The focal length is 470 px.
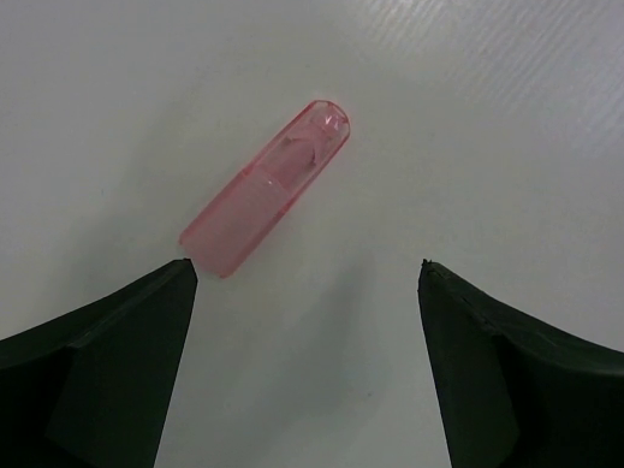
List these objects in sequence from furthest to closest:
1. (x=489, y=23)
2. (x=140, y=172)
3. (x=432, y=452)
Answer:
(x=432, y=452) → (x=140, y=172) → (x=489, y=23)

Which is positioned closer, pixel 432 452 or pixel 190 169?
pixel 190 169

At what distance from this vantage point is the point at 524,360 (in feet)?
0.243

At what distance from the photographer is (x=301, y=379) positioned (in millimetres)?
226

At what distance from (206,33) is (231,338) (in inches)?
5.21

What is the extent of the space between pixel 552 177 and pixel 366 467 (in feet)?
0.544

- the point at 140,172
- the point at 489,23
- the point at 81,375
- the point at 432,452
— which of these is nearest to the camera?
the point at 81,375

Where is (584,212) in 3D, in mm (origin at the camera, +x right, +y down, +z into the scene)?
(118, -9, 199)

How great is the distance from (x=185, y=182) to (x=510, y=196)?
138 mm

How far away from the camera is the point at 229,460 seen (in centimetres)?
24.0

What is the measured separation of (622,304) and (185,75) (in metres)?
0.216

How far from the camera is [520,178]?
0.195m

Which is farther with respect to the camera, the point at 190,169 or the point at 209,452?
the point at 209,452

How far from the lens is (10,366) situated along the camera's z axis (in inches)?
2.83

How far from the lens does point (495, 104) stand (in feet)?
0.613

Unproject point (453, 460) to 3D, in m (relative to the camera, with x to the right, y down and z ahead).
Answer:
(0.035, 0.056, 0.118)

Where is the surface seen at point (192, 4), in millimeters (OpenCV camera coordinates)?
(-46, -88, 178)

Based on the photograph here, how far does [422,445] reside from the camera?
23.6cm

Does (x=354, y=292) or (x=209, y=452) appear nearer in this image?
(x=354, y=292)

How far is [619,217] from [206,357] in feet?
0.642

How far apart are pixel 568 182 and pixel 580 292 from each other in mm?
52

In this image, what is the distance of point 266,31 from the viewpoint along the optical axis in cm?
18.1

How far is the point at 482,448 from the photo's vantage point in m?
0.095
